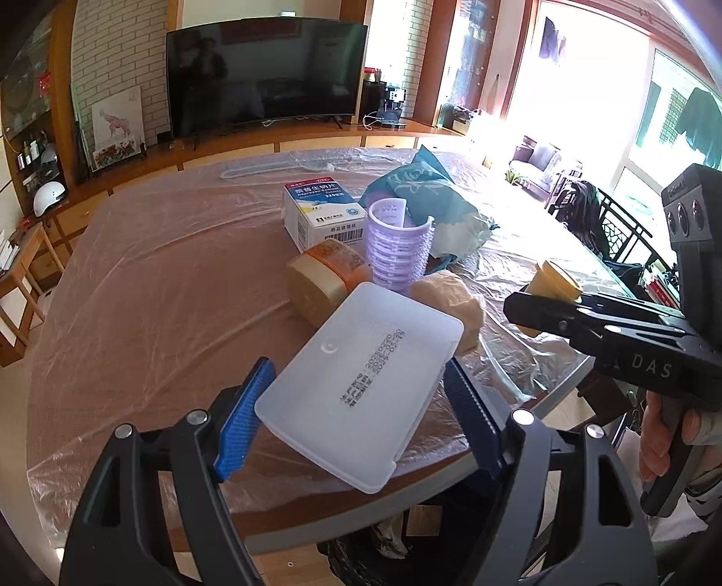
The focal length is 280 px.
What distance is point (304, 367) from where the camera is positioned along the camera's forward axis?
100mm

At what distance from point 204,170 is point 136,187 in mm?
121

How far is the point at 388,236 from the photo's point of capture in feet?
0.501

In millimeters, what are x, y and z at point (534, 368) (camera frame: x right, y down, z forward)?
(133, 55, 175)

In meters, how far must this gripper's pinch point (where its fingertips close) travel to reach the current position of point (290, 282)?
0.072

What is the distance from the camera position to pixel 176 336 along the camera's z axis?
0.522 ft

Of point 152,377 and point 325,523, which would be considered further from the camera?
point 152,377

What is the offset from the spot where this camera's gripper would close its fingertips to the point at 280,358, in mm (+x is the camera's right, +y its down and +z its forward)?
(-47, 3, 31)

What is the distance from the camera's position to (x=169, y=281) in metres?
0.192

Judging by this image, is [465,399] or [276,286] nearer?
[465,399]

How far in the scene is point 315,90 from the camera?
4.639ft

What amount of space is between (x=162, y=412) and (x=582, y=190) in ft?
7.342

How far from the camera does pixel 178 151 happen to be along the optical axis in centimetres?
122.4

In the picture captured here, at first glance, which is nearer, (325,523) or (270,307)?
(325,523)

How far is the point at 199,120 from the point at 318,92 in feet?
2.525

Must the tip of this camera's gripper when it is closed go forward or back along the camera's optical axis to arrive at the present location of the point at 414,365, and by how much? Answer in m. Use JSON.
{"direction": "back", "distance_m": 0.028}

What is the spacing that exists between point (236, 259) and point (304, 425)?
173mm

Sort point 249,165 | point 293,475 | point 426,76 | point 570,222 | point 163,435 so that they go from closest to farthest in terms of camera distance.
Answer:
point 163,435 < point 293,475 < point 249,165 < point 570,222 < point 426,76

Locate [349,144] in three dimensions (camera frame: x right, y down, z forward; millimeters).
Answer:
(-59, -986, 1621)

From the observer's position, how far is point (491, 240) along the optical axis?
11.32 inches

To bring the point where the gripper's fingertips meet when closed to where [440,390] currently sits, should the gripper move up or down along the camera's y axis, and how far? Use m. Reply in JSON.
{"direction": "down", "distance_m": 0.023}

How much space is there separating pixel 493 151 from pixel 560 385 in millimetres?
2838

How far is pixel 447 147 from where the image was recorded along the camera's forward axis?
201.4cm

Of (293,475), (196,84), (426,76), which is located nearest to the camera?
(293,475)

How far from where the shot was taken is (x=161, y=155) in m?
1.186

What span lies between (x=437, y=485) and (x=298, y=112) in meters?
1.926

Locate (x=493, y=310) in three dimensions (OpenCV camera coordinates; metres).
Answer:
(0.112, 0.012, 0.211)
